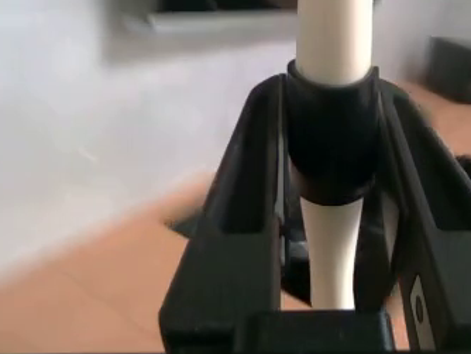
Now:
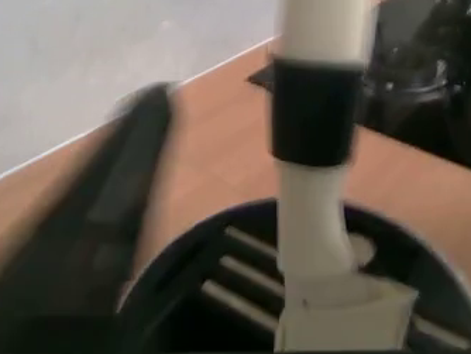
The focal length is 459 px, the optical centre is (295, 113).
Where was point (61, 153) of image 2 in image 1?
out of view
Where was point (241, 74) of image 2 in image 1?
[163, 213]
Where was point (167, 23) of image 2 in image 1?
[105, 169]
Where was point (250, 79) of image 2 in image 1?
[164, 222]
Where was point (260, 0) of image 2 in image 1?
[185, 148]
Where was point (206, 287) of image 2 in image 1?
out of view
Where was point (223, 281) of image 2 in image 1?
out of view
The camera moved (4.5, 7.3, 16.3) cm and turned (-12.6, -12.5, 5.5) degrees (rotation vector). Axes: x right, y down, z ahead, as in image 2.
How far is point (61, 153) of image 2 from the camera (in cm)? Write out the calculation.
Match in image 1: out of view, so can't triangulate
Depth ≈ 58.5 cm
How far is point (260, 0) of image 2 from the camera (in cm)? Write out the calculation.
Match in image 1: (185, 148)
Lens distortion: small
Without the rotation = (185, 148) rotated by (12.6, 12.5, -5.5) degrees = (286, 52)
Shift in y = 52 − 0 = 52 px
Pixels from centre = 52 − 113 = -61 px
Depth = (focal length × move down − pixels from centre × move ahead) ÷ shift = (459 × 7.3 − (-61) × 16.3) ÷ 52 = (3350.7 − (-994.3)) ÷ 52 = 4345 ÷ 52 = 83.6 cm
